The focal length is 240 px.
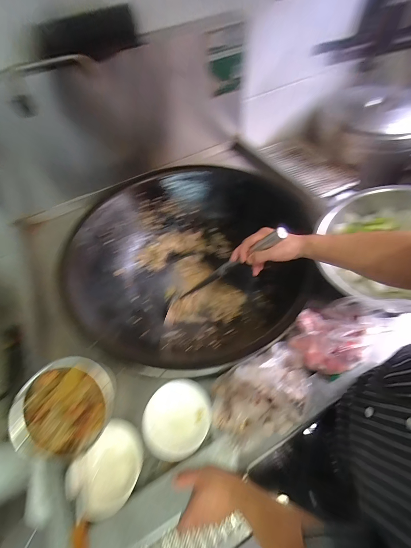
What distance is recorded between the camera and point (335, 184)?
1220mm

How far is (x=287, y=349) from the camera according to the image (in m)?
0.578

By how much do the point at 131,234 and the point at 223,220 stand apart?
16.01 inches

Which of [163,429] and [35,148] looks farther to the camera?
[35,148]

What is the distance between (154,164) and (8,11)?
2.364ft

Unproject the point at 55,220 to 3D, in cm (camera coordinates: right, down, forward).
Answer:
(-64.6, -22.9, 104.7)

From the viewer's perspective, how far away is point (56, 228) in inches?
41.67

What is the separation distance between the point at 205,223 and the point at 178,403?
30.33 inches

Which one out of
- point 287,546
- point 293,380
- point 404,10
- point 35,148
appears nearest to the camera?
point 287,546

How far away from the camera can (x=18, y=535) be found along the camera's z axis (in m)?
1.094

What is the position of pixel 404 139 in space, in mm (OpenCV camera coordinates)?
(885, -597, 1086)

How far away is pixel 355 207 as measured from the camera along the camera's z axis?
2.481ft

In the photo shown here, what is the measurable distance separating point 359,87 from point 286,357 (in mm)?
1544

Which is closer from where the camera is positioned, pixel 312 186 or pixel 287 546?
pixel 287 546

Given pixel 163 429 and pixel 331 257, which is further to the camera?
pixel 163 429

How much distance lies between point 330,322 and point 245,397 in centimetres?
27.0

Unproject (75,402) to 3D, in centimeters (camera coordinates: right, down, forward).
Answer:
(-27.7, 27.4, 50.4)

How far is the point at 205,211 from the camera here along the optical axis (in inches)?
43.05

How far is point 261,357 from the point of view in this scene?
0.572 m

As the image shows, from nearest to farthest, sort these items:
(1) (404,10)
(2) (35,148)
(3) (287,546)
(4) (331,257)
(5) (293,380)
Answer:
(3) (287,546)
(4) (331,257)
(5) (293,380)
(1) (404,10)
(2) (35,148)

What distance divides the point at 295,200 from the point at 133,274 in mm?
712

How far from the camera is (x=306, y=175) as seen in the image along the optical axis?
4.227ft

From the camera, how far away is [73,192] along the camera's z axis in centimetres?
133.9
